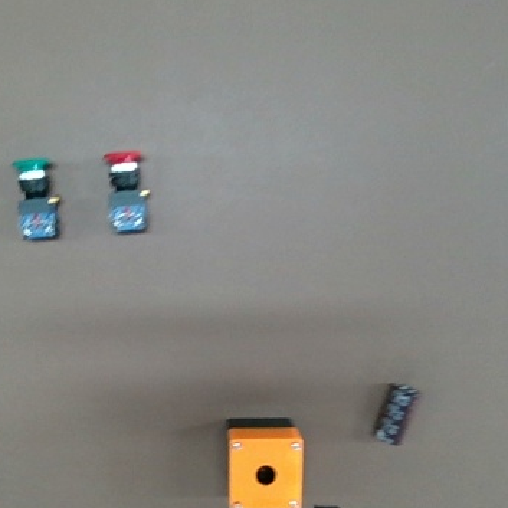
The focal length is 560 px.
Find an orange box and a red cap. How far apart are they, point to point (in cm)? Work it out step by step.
Orange box: pixel (265, 445), depth ≈ 56.0 cm
Red cap: pixel (131, 156), depth ≈ 54.7 cm
Difference in the image plane ≈ 31.6 cm
Depth difference = 56.0 - 54.7 = 1.3 cm
Total distance = sqrt(difference in the image plane^2 + depth difference^2) = sqrt(31.6^2 + 1.3^2) = 31.6 cm
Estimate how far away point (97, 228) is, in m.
0.586
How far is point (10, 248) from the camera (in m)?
0.590
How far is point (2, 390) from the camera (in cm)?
61.7
